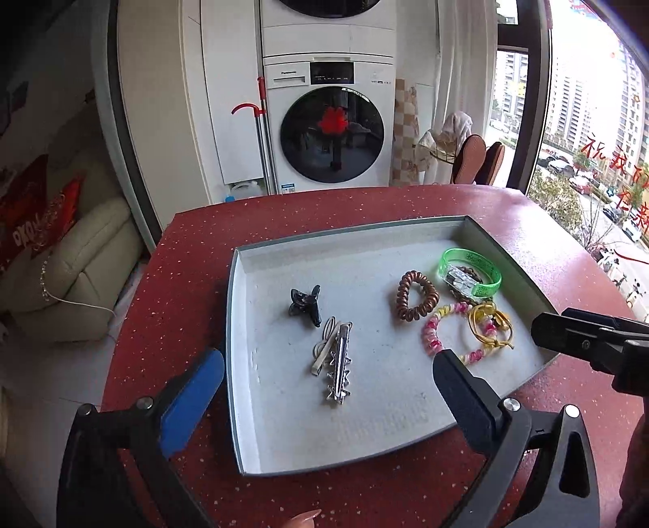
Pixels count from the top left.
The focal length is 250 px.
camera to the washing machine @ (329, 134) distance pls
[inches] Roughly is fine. Around 41 inches.
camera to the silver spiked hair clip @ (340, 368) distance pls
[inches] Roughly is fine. Around 7 inches.
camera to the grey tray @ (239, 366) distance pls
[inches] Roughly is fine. Around 7 inches.
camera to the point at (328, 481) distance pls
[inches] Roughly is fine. Around 5 inches.
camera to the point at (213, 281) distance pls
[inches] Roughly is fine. Around 11 inches.
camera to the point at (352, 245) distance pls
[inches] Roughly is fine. Around 11 inches.
